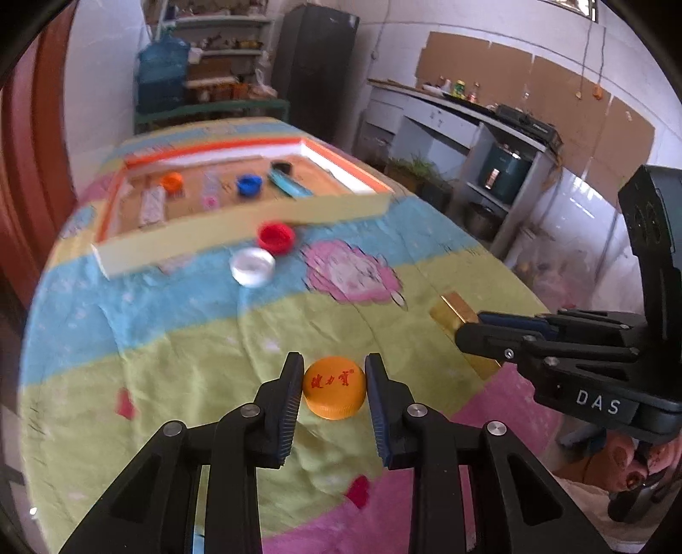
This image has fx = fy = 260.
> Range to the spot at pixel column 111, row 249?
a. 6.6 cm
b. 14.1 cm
b.
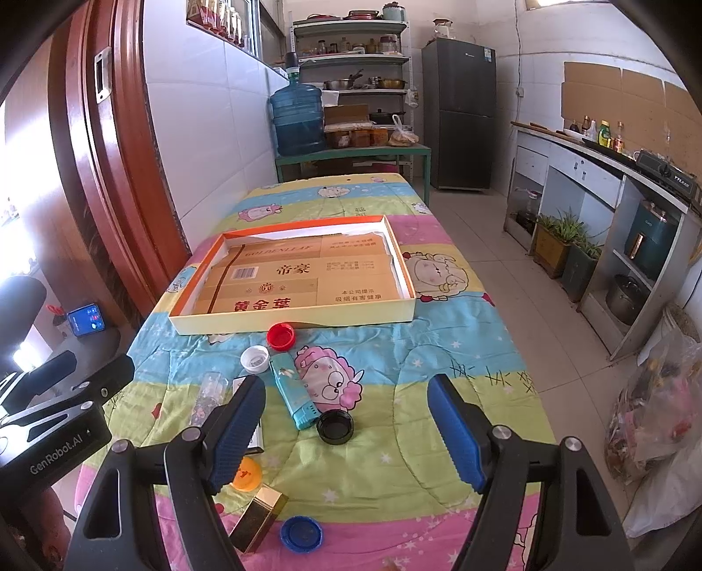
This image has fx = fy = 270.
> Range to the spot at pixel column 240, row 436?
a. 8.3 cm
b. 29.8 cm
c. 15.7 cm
a.
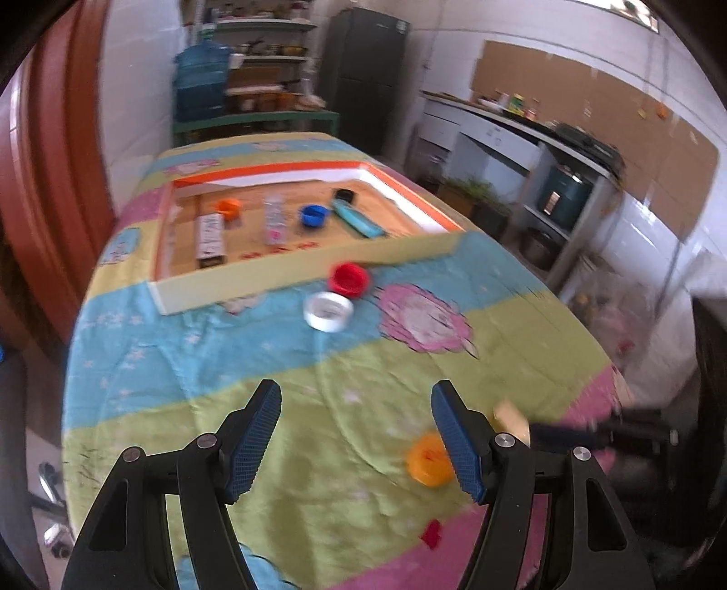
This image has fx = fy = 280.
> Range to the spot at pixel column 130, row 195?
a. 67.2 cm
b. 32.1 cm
b.
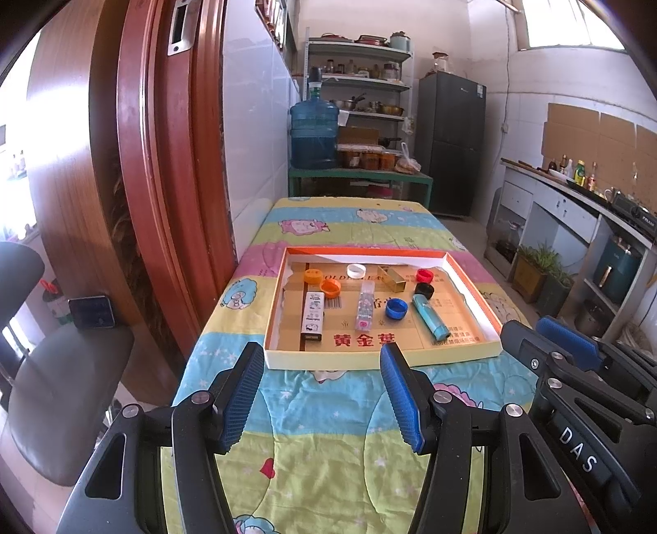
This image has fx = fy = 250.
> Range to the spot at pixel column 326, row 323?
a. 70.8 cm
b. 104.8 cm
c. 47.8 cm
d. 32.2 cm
d.
